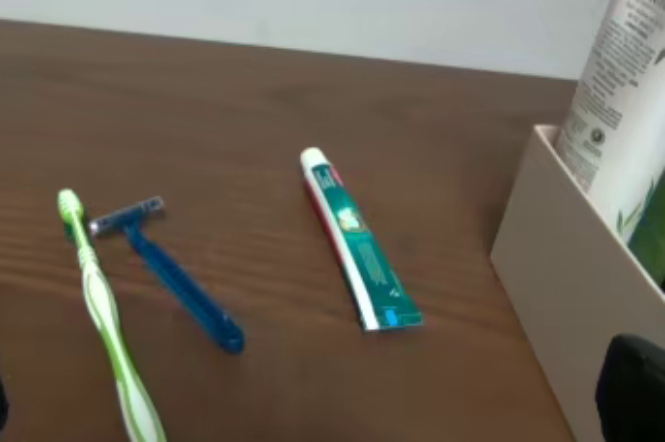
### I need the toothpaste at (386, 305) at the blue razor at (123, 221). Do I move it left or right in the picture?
left

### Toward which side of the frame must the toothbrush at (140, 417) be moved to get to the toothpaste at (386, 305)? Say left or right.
right

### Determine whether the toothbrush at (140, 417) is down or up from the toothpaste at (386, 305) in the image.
down

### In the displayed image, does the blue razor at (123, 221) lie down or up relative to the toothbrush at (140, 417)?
up

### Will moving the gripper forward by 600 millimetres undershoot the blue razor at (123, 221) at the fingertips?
No.

